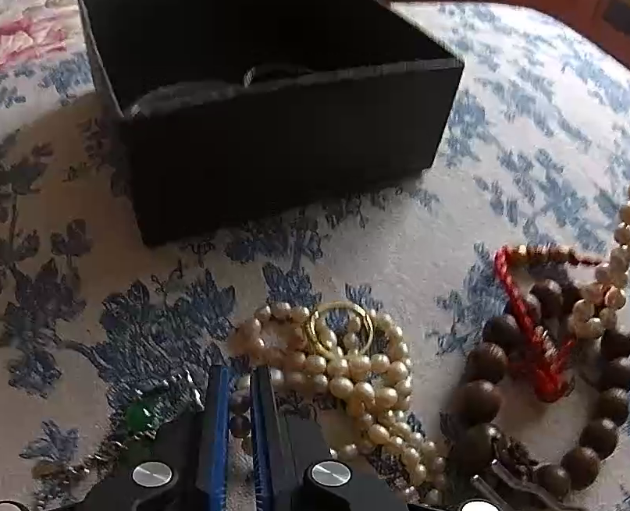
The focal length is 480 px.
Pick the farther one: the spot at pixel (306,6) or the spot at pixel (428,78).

Of the spot at pixel (306,6) and the spot at pixel (428,78), the one farther from the camera is the spot at pixel (306,6).

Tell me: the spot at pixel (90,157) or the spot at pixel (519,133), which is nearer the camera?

In this photo, of the spot at pixel (90,157) and the spot at pixel (519,133), the one closer to the camera is the spot at pixel (90,157).

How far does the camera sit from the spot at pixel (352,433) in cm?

Along the camera's viewing axis, the spot at pixel (352,433) is 13.0 centimeters out.

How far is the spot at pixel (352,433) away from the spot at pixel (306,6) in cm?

The direct distance between the spot at pixel (352,433) and the spot at pixel (306,6) works out to 21.5 centimeters.

